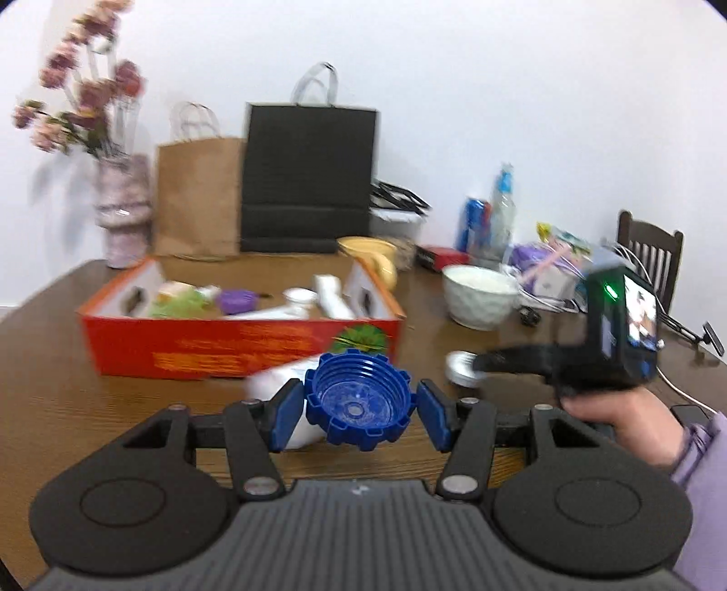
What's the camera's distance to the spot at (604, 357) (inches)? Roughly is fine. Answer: The camera is 7 inches from the spot at (604, 357).
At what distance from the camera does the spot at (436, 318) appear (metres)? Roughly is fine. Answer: I'd say 0.50 metres.
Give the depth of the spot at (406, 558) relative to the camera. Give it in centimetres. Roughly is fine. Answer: The spot at (406, 558) sits about 4 centimetres away.
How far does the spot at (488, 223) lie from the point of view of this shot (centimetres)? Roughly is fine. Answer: It's 76 centimetres away.
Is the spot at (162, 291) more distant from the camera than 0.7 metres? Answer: no
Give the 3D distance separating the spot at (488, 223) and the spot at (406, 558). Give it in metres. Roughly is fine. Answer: Best guess: 0.81 metres.
